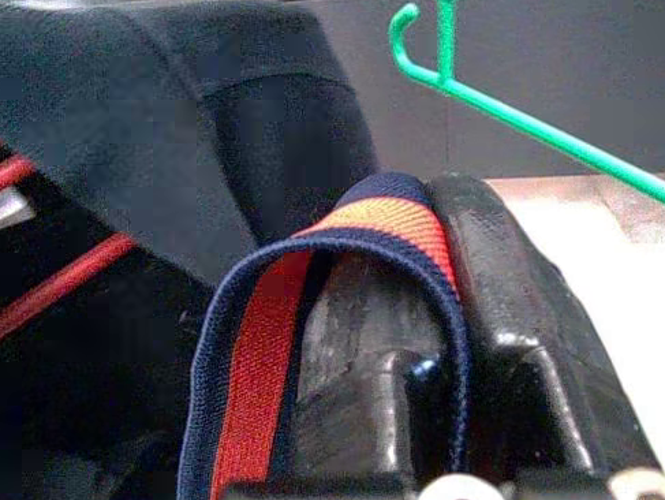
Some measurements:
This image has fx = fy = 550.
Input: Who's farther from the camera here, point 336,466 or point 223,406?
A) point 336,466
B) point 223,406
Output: B
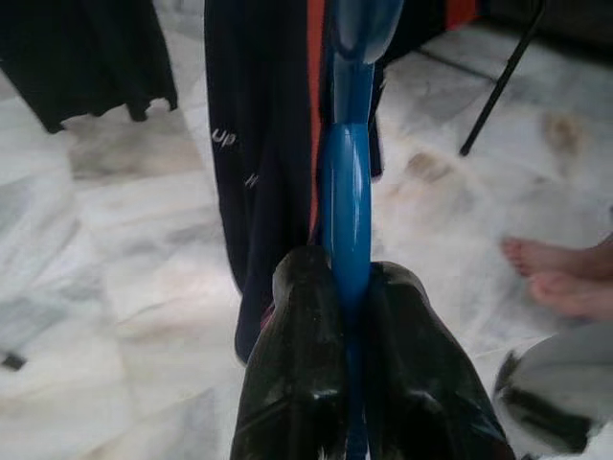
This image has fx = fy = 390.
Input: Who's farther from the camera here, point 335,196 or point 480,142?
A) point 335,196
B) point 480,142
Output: B
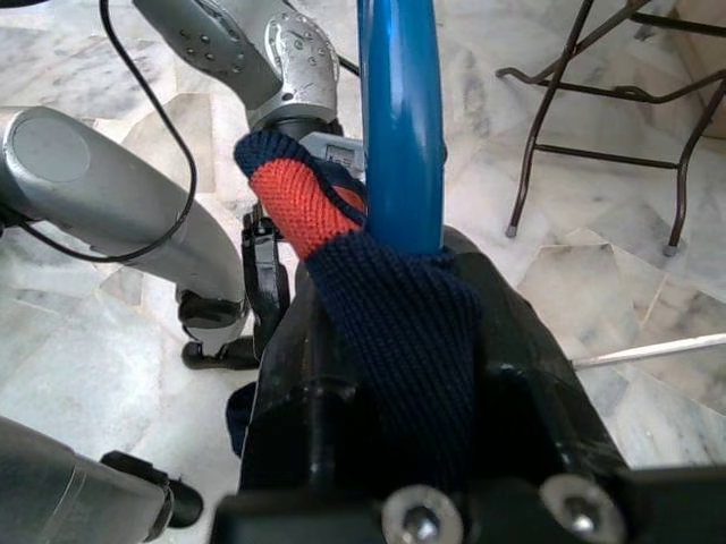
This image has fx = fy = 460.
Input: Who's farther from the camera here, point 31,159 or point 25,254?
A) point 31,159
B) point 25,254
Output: B
